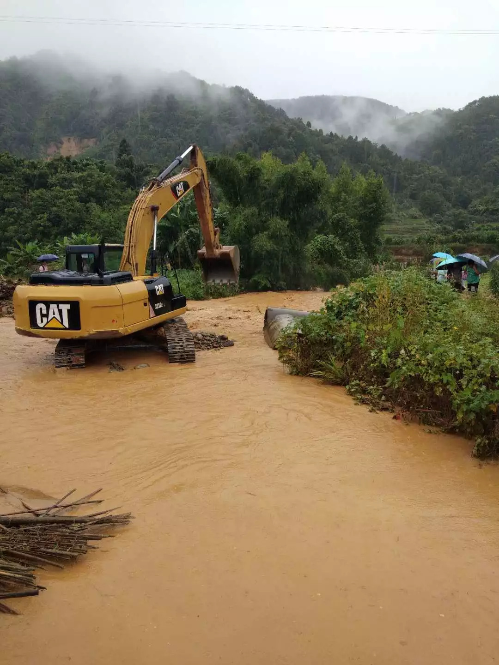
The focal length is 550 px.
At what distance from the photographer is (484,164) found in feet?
255

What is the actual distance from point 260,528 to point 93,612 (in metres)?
1.25

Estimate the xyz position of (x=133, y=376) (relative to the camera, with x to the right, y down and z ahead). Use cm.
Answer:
(-164, 63, 785)

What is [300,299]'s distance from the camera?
1891 cm

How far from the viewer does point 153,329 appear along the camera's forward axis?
30.5 ft

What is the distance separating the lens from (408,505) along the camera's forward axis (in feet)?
13.7

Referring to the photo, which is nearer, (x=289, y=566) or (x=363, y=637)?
(x=363, y=637)

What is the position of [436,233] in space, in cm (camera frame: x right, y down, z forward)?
(1694, -896, 5006)

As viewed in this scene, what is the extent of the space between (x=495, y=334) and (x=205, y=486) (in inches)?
143

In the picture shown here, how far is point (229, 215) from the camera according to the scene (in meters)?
21.4

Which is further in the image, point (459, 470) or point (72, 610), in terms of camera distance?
point (459, 470)

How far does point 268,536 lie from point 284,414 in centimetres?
243

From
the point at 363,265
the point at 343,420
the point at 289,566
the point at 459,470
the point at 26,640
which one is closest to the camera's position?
the point at 26,640

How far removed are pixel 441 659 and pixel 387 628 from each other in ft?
0.94

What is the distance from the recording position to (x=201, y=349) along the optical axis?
9.67 metres

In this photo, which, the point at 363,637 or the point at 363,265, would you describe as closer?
the point at 363,637

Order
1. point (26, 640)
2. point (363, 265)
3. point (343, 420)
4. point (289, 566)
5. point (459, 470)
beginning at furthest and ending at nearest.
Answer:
point (363, 265), point (343, 420), point (459, 470), point (289, 566), point (26, 640)

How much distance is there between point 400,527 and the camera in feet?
12.7

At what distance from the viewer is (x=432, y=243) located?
42875 mm

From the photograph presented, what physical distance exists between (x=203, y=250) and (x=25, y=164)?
26.4 metres

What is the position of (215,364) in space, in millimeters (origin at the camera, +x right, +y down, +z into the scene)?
(-532, 496, 8562)

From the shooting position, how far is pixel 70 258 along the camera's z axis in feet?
28.7

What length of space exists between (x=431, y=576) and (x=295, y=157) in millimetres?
64275
